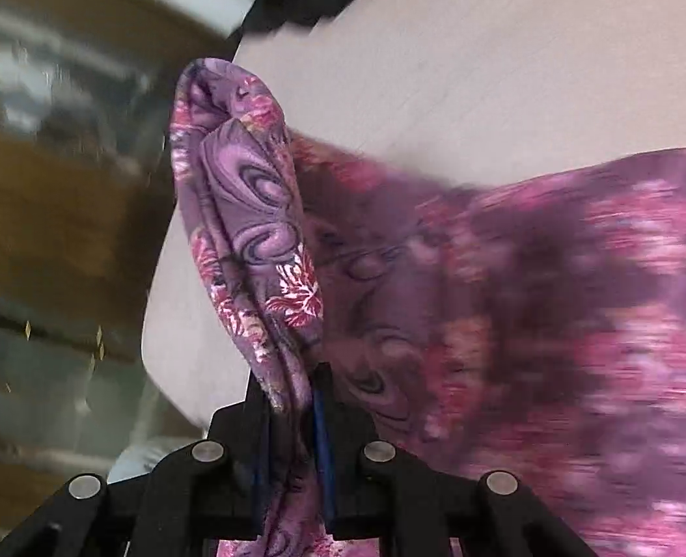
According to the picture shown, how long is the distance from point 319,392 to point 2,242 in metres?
1.086

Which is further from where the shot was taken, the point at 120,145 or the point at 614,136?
the point at 120,145

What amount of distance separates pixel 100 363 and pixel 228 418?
1.141m

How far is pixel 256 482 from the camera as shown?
0.076 metres

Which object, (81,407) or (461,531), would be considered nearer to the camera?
(461,531)

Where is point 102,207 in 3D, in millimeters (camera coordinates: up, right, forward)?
(194, -648, 929)

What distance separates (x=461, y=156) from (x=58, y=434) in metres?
1.265

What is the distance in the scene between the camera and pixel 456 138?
0.330m

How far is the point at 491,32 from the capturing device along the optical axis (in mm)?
334

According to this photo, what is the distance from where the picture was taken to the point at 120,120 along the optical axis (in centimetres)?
92.2

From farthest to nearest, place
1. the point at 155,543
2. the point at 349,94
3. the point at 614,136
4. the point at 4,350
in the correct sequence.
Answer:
1. the point at 4,350
2. the point at 349,94
3. the point at 614,136
4. the point at 155,543

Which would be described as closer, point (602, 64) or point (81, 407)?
point (602, 64)

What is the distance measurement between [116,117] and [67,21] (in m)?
0.351

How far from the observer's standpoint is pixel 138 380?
106.8 cm

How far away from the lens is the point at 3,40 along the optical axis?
0.631 metres

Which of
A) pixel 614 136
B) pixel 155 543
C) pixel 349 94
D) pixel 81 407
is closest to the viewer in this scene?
pixel 155 543

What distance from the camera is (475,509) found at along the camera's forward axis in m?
0.071

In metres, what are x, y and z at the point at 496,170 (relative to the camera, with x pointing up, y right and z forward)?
(0.083, 0.123, 0.292)

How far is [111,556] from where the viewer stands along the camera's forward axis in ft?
0.184

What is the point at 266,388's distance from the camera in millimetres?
104

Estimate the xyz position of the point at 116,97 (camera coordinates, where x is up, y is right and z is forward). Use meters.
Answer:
(0.512, -0.618, 0.900)

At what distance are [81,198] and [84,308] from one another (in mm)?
308

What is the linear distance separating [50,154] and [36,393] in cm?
68.6
